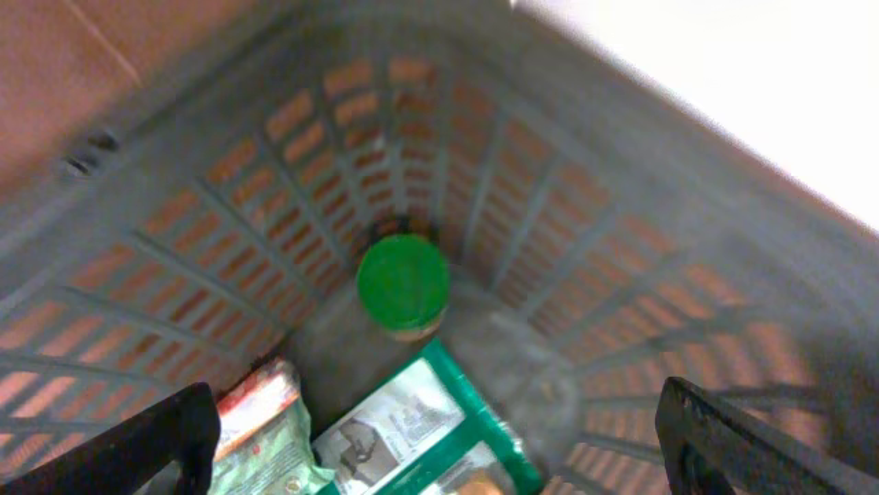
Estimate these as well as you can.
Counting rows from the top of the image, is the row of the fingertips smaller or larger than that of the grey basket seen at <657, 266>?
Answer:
larger
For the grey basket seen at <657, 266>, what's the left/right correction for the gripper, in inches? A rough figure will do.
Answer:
right 4
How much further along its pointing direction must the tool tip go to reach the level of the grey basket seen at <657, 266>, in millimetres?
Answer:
126
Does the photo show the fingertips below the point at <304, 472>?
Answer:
no
